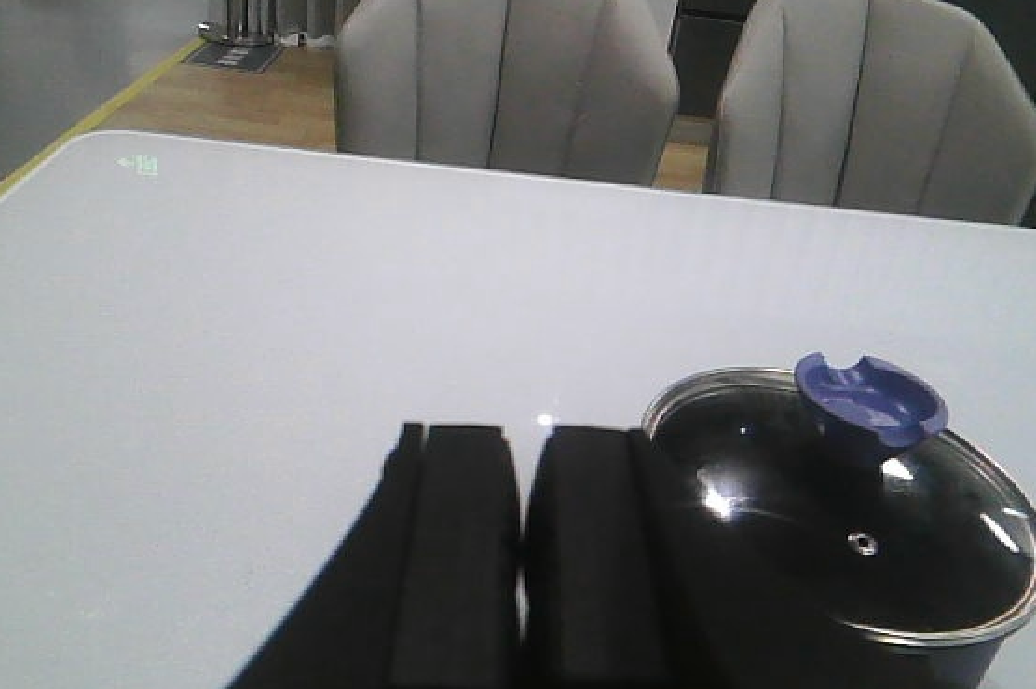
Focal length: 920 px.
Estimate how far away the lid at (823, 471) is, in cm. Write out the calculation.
Real size ≈ 16.8 cm
Opposite edges: (696, 376), (1023, 621)
Size in pixels = √((1023 − 696)² + (621 − 376)²) = 409 px
Distance from the camera = focal length × real size ÷ size in pixels = 920 × 16.8 ÷ 409 = 37.8 cm
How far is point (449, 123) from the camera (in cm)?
131.4
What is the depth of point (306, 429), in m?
0.518
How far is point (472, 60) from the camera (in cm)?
130.1
